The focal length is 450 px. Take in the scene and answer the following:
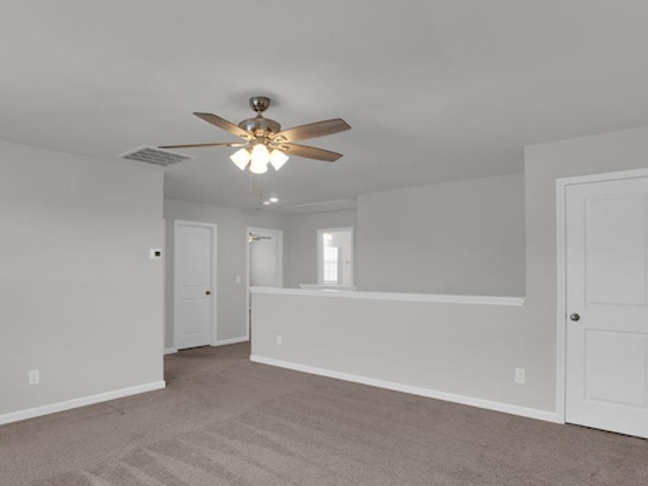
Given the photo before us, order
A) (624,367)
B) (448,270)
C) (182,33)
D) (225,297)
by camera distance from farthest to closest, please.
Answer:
(225,297)
(448,270)
(624,367)
(182,33)

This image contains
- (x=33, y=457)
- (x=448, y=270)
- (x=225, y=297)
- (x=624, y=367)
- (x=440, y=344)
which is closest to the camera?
(x=33, y=457)

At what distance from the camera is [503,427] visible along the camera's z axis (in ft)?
12.2

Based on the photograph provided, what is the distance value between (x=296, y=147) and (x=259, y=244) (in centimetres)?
836

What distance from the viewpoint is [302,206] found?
7570 mm

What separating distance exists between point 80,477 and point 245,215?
18.2 ft

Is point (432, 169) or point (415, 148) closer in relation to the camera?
point (415, 148)

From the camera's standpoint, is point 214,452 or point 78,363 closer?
point 214,452

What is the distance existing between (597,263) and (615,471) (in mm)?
1526

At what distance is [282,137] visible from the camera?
111 inches

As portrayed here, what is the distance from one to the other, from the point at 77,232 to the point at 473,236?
14.6 feet

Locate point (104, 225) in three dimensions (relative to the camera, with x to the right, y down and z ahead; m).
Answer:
(-2.19, -0.18, 4.35)

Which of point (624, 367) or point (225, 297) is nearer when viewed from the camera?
point (624, 367)

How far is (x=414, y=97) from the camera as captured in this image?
115 inches

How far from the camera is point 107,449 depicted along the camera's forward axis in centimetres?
308

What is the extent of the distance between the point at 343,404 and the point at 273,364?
1.81 meters

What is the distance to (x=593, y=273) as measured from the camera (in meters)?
3.73

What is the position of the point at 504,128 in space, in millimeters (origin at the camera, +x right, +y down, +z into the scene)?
(1383, -883, 3591)

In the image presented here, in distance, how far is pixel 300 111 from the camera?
3063 mm

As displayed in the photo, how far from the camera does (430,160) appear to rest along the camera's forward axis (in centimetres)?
464

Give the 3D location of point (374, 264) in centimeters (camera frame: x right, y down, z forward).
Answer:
(70, 31, 640)

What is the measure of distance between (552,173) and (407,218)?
92.2 inches

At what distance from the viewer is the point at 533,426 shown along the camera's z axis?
3.76m
